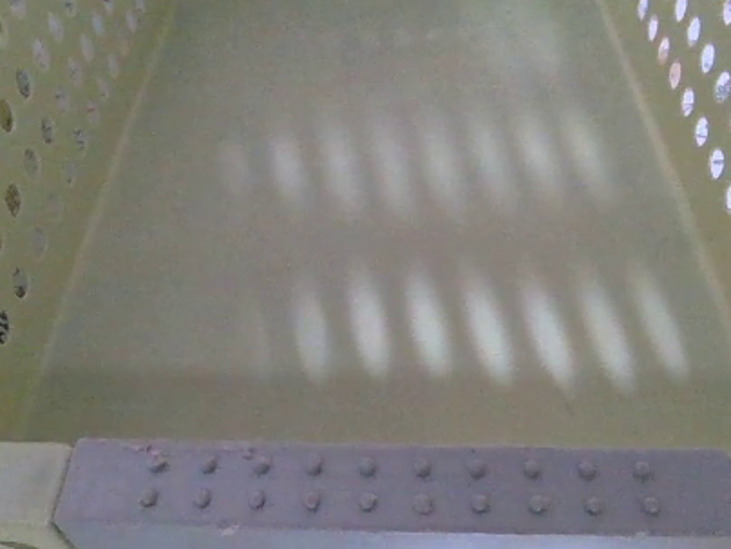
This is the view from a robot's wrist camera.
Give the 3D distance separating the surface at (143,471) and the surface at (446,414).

11.0 cm.

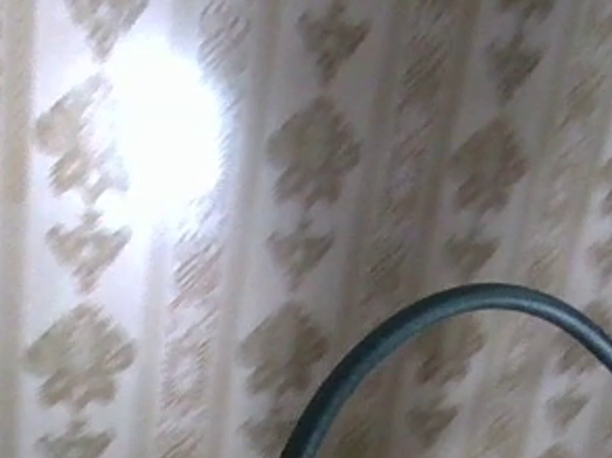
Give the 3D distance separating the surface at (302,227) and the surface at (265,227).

2.7 cm.

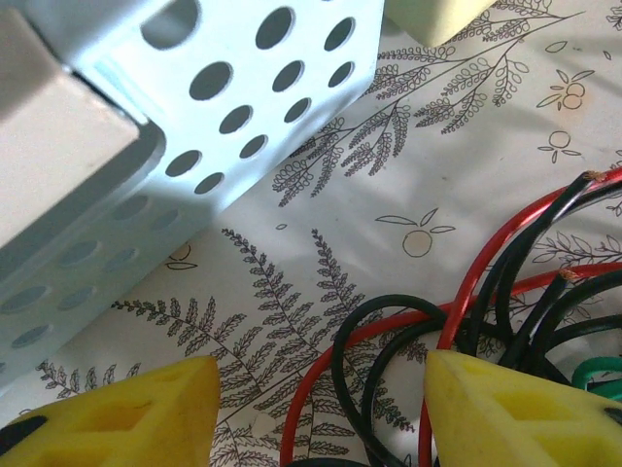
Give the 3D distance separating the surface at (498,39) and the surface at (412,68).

2.8 cm.

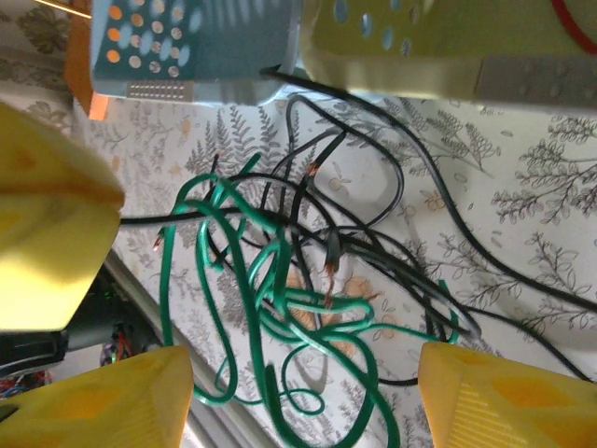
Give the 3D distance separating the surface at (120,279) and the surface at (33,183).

43.5 cm.

